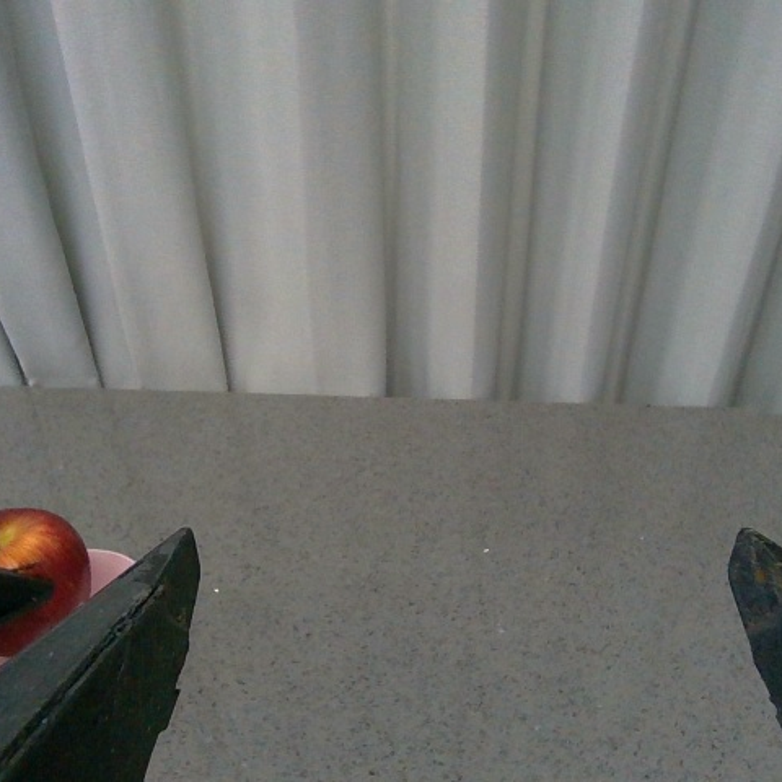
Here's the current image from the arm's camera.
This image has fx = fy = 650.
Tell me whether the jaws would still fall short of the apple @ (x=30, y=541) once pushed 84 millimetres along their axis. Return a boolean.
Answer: True
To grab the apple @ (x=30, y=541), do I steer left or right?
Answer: It's left for the apple @ (x=30, y=541).
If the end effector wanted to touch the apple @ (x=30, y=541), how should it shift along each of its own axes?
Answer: Go 218 millimetres left, 184 millimetres down and 200 millimetres forward.
